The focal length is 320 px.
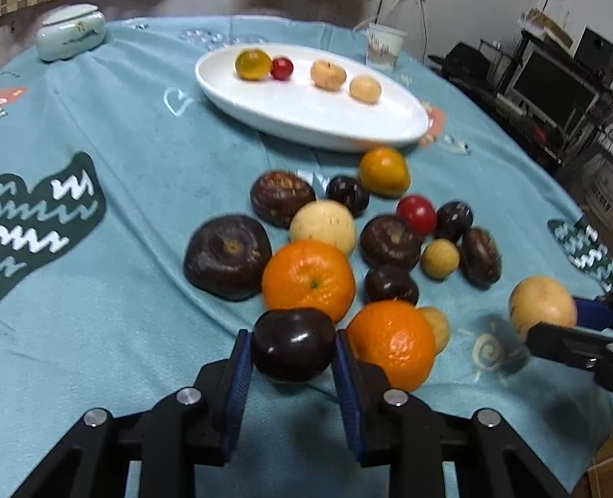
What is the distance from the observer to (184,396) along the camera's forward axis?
0.07 m

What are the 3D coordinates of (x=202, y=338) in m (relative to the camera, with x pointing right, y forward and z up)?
(-0.049, 0.138, -0.042)

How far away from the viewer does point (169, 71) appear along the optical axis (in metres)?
0.32

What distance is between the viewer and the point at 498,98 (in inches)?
38.11

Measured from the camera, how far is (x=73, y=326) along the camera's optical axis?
12.2 centimetres

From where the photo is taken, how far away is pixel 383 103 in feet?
1.18

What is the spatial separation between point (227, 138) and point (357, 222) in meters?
0.13

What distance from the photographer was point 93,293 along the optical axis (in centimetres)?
13.6

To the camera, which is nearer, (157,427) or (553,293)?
(157,427)

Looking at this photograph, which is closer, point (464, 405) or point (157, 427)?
point (157, 427)

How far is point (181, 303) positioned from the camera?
147 millimetres

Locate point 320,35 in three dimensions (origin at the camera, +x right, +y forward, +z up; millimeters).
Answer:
(36, 572, 466)

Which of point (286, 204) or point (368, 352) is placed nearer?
point (368, 352)

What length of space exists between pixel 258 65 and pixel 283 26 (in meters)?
0.37

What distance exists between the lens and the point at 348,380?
0.09m

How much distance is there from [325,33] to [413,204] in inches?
23.51

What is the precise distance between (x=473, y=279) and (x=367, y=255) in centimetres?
8.5

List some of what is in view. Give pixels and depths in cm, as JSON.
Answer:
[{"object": "pale lidded ceramic jar", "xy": [72, 33], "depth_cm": 30.8}, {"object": "teal cloth", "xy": [112, 240], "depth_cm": 15.9}, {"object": "dark purple plum", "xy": [293, 345], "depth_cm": 10.5}, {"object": "white oval plate", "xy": [316, 112], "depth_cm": 30.4}, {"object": "orange", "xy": [392, 345], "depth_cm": 11.9}]
